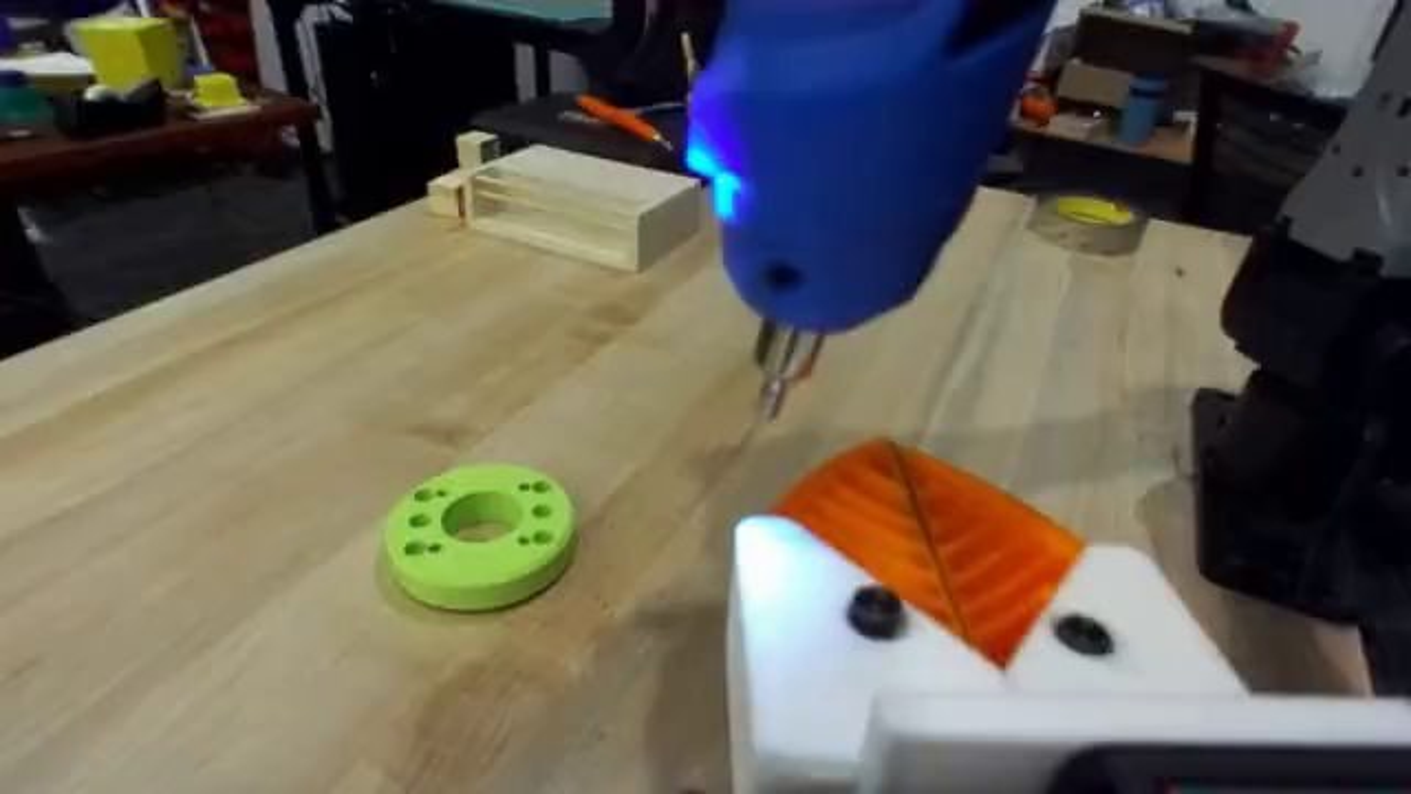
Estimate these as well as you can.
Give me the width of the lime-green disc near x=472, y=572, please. 8.7 cm
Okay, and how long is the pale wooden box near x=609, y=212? 21.2 cm
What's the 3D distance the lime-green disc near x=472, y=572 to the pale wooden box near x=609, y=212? 40.4 cm
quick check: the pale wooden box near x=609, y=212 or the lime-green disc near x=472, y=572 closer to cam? The lime-green disc
